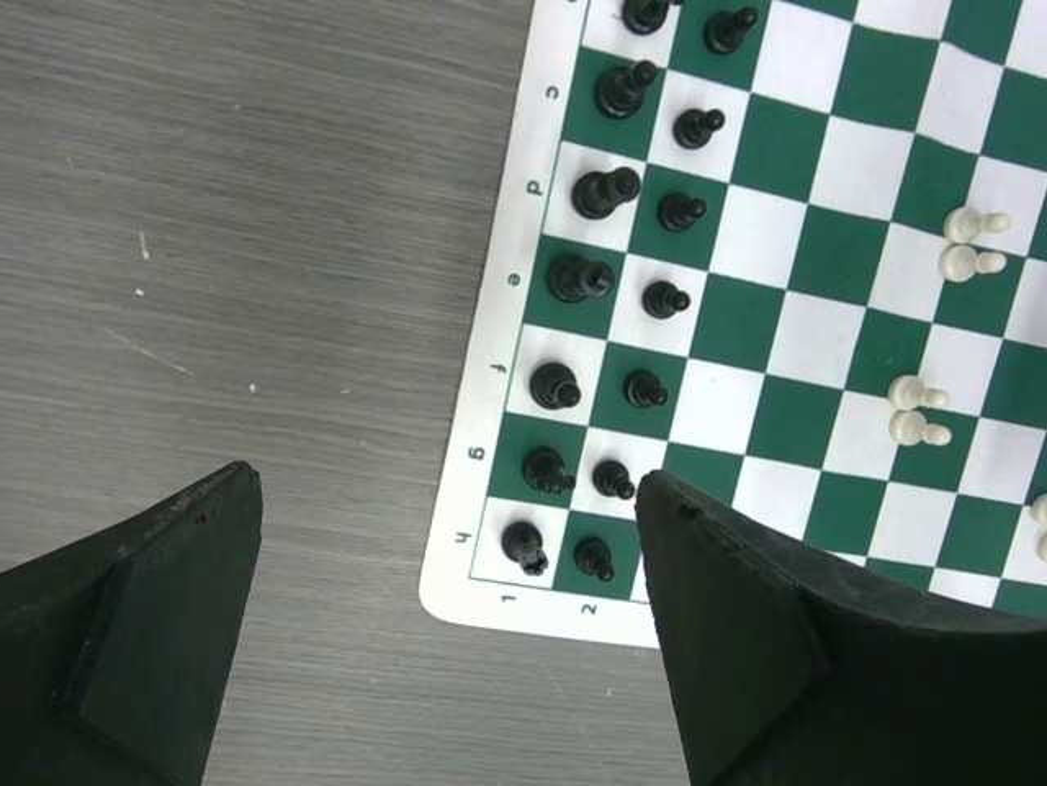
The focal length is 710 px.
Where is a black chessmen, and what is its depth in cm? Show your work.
Location: (619, 90)
Edges: (606, 115), (636, 63)
Size in the image = sqrt((636 - 606)^2 + (115 - 63)^2) = 60 px
Actual size: about 2.3 cm
Distance from the camera = focal length * actual size / size in the image = 710 * 2.3 / 60 = 27.2 cm
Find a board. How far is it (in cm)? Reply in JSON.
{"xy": [913, 110], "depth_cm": 29.6}
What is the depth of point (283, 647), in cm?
30.1
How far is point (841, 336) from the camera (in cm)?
30.9
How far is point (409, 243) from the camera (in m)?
0.28
